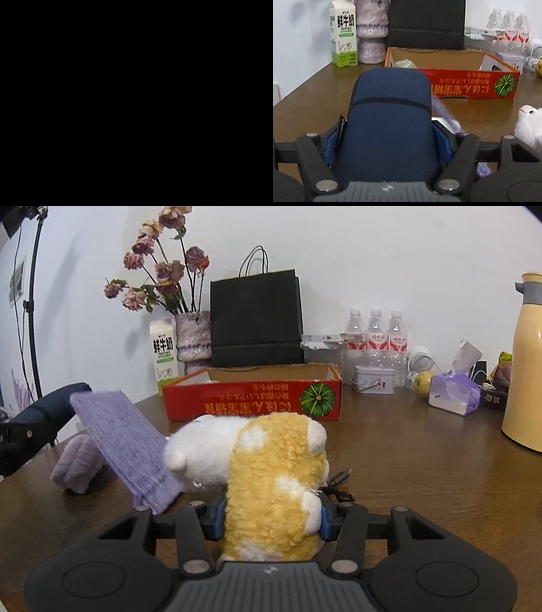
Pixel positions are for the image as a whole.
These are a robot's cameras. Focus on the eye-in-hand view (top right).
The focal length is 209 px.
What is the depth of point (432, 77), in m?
0.44
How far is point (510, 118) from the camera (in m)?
0.36
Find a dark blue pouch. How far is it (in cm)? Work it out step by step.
Location: (389, 115)
Edges: (343, 128), (432, 122)
Apparent size = √((432 − 343)² + (128 − 122)²) = 89 px
Real size ≈ 5.7 cm
Distance = focal length × real size ÷ apparent size = 209 × 5.7 ÷ 89 = 13.4 cm
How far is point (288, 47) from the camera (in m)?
0.88
